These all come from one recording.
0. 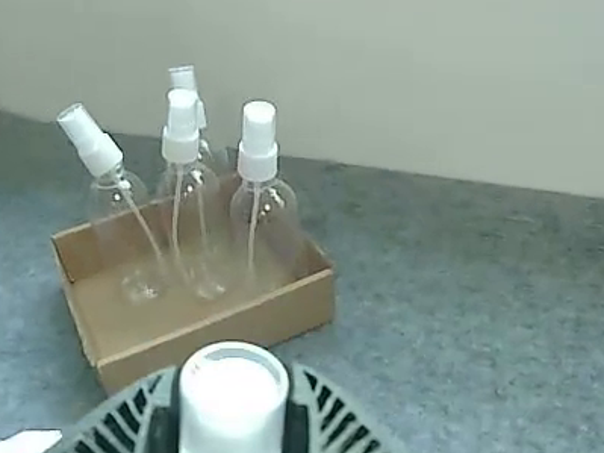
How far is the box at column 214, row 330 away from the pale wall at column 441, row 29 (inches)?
10.8 in.
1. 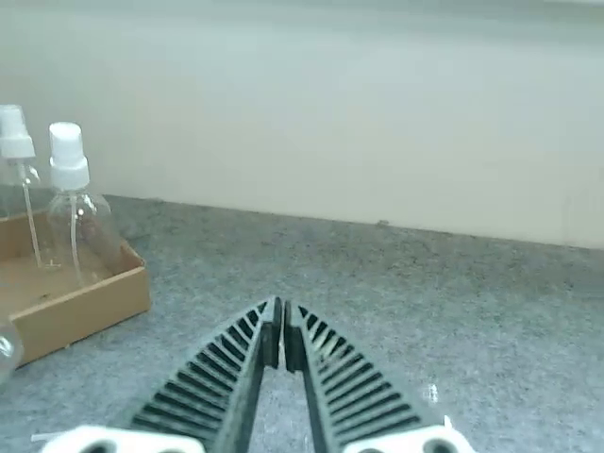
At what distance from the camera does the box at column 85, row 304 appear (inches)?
11.6 in.
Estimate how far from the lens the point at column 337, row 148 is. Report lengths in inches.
17.6 in.
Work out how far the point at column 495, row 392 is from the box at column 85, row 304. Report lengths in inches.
11.1 in.
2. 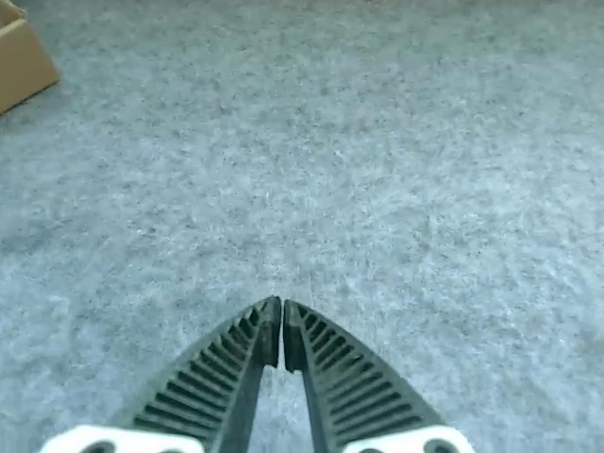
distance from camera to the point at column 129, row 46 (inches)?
11.3 in.
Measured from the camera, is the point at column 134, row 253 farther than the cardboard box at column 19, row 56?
Nope.
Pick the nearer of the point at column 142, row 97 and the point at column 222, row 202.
The point at column 222, row 202.
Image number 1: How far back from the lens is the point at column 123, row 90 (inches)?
17.8 in.
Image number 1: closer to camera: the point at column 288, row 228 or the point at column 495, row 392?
The point at column 495, row 392.
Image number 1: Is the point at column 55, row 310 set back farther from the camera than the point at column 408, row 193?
Nope.
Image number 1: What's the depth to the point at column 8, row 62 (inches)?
18.0 in.
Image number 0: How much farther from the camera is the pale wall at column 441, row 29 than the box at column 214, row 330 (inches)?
4.3 in.
